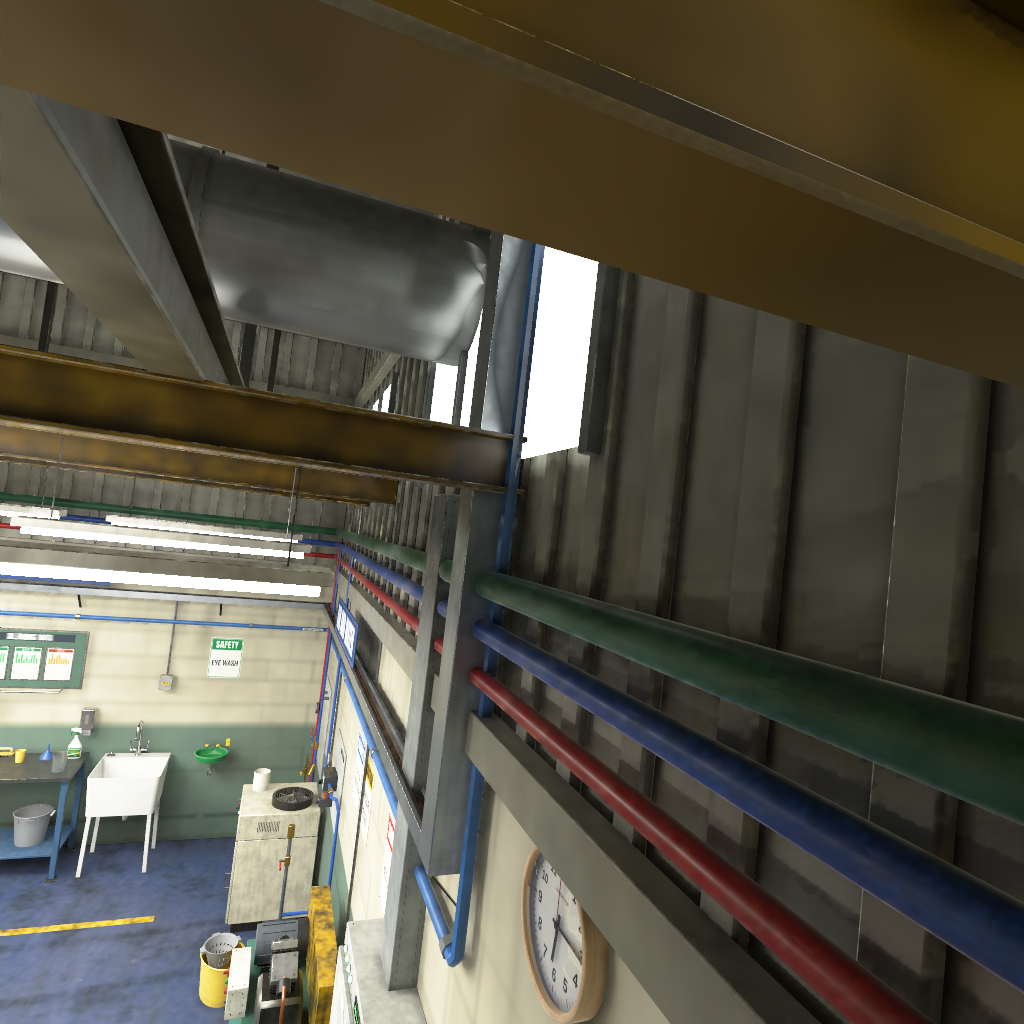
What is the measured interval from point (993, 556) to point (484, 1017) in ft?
5.412

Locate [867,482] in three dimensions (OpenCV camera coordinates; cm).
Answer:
(43.3, -3.6, 74.6)

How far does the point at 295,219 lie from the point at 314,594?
131.8cm

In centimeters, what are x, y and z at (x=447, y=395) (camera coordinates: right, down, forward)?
(-28.9, -52.1, 273.7)

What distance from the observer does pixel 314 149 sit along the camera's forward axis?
214 millimetres

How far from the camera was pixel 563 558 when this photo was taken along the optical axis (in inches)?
59.68

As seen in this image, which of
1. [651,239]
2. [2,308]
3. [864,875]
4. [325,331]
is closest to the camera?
[651,239]

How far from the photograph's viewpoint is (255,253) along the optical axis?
208.0 centimetres

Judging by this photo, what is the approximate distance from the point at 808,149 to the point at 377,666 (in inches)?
138.41

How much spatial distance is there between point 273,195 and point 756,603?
2.074 meters

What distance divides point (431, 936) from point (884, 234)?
239.6 cm

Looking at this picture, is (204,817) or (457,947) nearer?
(457,947)

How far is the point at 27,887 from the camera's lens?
506.5 centimetres

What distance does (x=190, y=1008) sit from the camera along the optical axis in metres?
4.040

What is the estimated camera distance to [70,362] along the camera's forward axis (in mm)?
1355

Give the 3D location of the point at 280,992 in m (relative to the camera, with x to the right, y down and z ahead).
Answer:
(-1.110, 2.305, 2.935)

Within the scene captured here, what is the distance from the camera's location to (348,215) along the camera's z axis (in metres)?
2.173

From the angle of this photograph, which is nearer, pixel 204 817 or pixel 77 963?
pixel 77 963

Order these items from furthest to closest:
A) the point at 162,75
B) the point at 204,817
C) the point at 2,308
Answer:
the point at 204,817, the point at 2,308, the point at 162,75

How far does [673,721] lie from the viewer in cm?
89.1

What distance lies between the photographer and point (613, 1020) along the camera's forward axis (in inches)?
41.06

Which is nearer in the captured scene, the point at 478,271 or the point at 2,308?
the point at 478,271

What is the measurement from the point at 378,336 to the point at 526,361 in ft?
2.937
